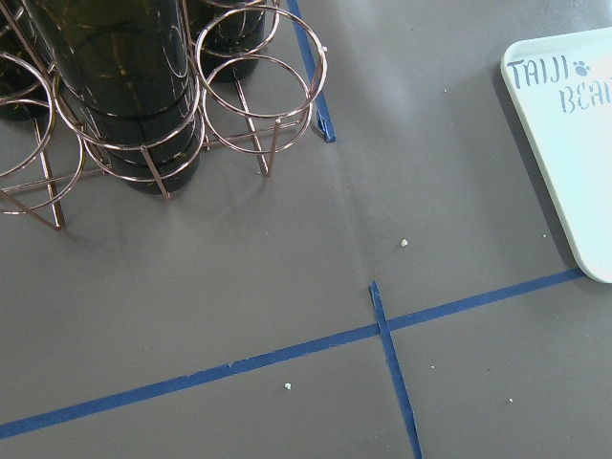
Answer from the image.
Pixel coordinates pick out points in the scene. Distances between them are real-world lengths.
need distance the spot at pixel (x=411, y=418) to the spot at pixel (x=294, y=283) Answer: 0.149 meters
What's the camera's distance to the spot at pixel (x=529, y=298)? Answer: 0.417 meters
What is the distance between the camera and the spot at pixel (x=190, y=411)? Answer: 0.343 meters
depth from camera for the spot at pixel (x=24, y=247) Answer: 0.349 meters
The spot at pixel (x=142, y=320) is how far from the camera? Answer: 0.352 meters
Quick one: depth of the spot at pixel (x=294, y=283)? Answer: 0.381 meters
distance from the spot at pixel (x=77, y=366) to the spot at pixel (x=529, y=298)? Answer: 0.393 meters
